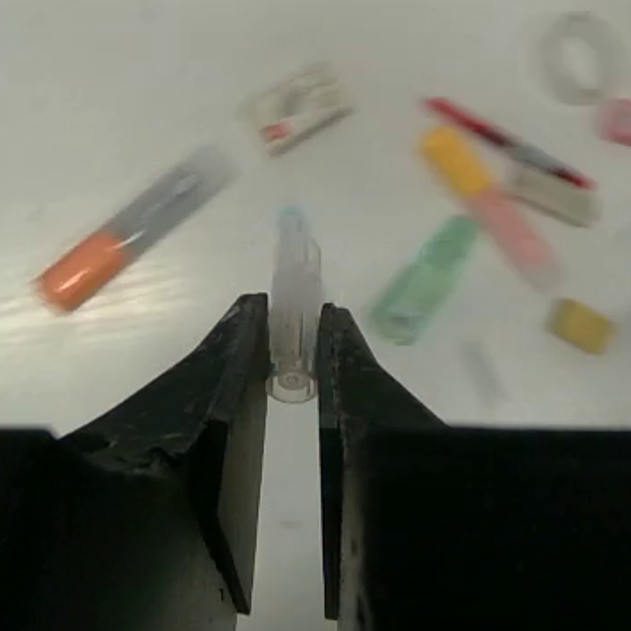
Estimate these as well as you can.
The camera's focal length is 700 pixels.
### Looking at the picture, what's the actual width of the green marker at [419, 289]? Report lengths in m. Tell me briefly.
Around 0.028 metres, I'd say.

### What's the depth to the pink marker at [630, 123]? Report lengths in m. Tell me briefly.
Around 0.458 metres.

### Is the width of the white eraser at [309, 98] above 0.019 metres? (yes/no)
Yes.

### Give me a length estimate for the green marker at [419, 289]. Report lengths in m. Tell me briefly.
Approximately 0.090 metres.

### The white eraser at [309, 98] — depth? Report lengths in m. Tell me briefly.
Estimated at 0.418 metres.

